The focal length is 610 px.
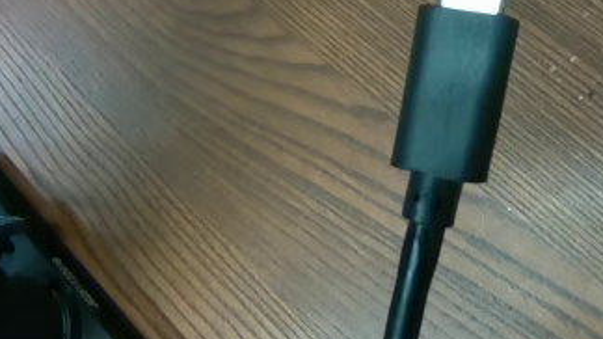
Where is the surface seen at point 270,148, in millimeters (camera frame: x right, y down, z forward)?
(-16, -12, 362)

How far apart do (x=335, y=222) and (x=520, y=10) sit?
0.488 feet

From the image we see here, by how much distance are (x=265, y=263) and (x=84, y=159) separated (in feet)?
0.514

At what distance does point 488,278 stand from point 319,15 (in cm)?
17.7

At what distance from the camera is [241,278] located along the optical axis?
36.2cm

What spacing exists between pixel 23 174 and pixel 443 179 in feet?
1.420

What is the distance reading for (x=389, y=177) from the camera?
0.324 m

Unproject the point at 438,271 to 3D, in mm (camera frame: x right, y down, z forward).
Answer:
(71, 53, 305)

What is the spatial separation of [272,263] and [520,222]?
143 millimetres

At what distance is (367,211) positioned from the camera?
0.328 metres

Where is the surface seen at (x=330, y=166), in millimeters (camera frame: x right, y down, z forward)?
(17, -1, 342)

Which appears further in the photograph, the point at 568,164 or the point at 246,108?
the point at 246,108

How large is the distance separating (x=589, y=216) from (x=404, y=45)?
13.3cm

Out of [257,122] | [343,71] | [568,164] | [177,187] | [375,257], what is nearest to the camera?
[568,164]

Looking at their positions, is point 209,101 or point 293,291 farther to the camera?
point 209,101

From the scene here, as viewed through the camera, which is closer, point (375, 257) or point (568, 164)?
point (568, 164)

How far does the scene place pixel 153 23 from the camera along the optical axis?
41.5cm

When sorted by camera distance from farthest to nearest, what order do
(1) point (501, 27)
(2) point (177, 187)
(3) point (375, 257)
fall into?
1. (2) point (177, 187)
2. (3) point (375, 257)
3. (1) point (501, 27)

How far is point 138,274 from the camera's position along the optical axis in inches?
15.75

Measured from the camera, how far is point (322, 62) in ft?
1.152

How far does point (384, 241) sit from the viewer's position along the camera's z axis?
1.055 ft

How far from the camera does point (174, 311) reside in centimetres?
38.4

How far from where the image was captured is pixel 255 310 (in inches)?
13.98
